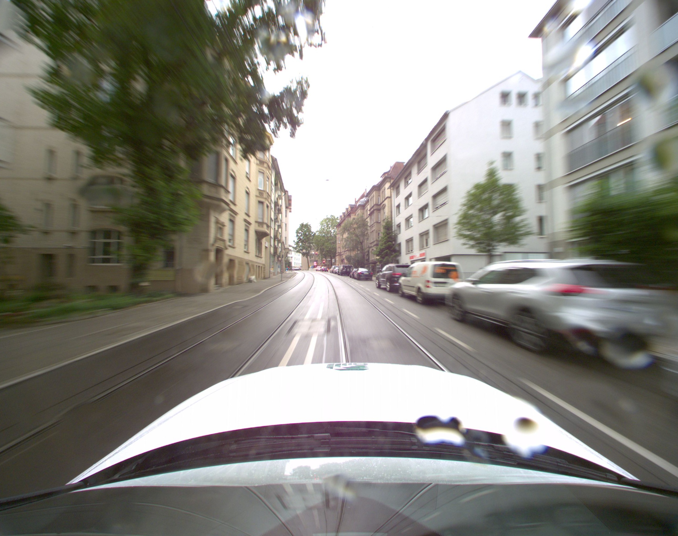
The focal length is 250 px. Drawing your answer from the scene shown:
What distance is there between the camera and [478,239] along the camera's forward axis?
44.7 feet

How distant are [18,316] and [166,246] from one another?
5.12 metres

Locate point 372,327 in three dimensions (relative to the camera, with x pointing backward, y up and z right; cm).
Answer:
(-676, -160, 76)

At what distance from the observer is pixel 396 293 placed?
14932 millimetres

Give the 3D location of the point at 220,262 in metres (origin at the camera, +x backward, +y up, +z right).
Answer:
(-18.64, 0.27, -9.04)

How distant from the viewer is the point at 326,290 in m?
17.2

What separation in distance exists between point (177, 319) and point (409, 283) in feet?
31.0

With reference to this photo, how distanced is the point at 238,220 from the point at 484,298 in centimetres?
2073

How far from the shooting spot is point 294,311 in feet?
30.9

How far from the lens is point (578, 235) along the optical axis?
24.9 feet

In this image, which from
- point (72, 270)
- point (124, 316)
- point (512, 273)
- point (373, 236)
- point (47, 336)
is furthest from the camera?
point (373, 236)

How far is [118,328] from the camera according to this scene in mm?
6933

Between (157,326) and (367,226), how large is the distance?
161ft

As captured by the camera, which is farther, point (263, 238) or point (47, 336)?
point (263, 238)

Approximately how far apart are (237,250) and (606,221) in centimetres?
2197

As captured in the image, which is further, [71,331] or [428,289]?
[428,289]

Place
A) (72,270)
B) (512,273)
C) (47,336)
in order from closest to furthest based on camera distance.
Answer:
1. (512,273)
2. (47,336)
3. (72,270)

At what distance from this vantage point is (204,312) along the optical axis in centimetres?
948

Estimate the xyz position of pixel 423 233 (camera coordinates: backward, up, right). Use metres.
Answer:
(-28.73, 3.73, 9.07)

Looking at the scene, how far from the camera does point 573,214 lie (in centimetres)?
747

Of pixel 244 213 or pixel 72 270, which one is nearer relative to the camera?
pixel 72 270

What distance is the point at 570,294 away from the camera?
13.6ft

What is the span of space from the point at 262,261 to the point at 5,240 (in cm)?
1897
